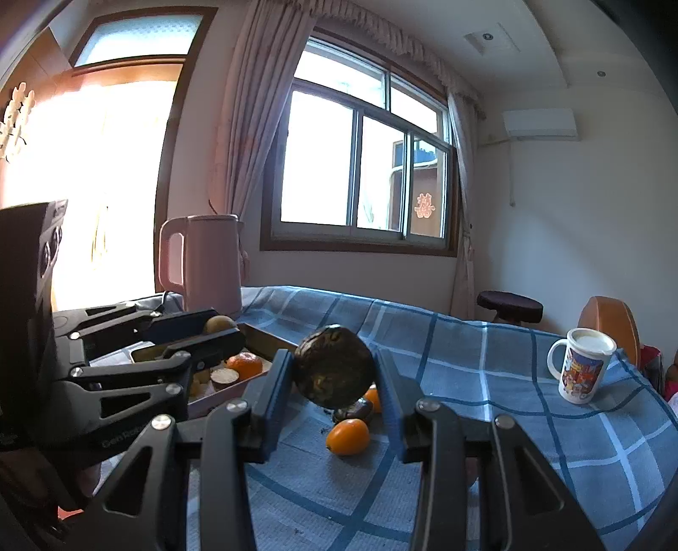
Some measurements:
Q1. Can the hand, opened 9 cm, get around the dark wrinkled fruit seen at (335, 370)? (Y/N)
A1. Y

Q2. Depth of the blue checked cloth seen at (370, 494) from the viewer? Report lengths in cm. No need to be exact.
A2. ~16 cm

Q3. Is the pink kettle seen at (210, 253) or the dark wrinkled fruit seen at (335, 370) the nearer one?
A3. the dark wrinkled fruit

Q4. Roughly how far is the dark wrinkled fruit seen at (335, 370) from the blue checked cloth seen at (370, 494) in the actual scene? Report lengths in cm. No need to be exact.
A4. ~15 cm

